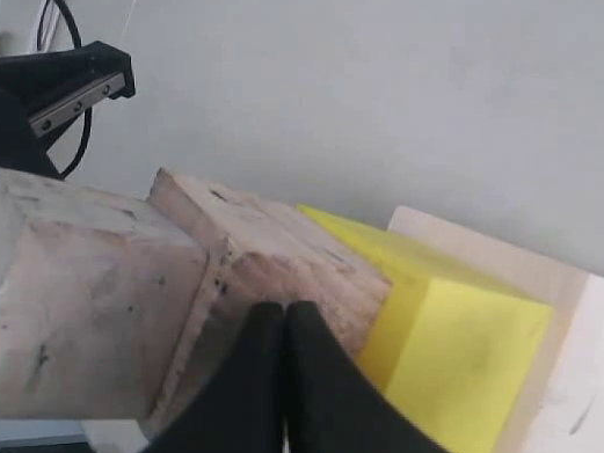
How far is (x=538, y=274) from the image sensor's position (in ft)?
0.588

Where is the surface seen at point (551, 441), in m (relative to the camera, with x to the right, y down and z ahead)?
(0.075, 0.065, 0.183)

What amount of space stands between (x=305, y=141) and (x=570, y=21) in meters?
0.184

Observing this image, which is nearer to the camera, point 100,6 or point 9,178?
point 9,178

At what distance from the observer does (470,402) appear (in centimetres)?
16.2

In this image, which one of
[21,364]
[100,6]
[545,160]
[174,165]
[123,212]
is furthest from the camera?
[100,6]

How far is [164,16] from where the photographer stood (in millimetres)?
647

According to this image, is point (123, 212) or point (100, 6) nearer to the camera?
point (123, 212)

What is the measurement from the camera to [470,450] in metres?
0.169

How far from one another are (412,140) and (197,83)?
286 millimetres

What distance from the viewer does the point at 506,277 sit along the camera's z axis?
0.610ft

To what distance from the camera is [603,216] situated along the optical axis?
0.817 ft

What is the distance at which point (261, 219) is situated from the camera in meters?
0.146

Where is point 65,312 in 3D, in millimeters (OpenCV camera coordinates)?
(-43, 16, 105)

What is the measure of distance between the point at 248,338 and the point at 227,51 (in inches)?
17.99

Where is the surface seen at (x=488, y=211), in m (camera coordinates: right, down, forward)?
(0.092, -0.008, 0.287)

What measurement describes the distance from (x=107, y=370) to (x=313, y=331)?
0.139 ft

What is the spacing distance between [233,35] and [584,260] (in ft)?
1.215

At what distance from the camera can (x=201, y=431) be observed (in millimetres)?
74

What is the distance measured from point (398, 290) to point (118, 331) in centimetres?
6.6

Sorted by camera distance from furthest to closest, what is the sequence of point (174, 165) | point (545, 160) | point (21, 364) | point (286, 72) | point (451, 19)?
1. point (174, 165)
2. point (286, 72)
3. point (451, 19)
4. point (545, 160)
5. point (21, 364)

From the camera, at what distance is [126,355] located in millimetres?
114

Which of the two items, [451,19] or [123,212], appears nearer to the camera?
[123,212]
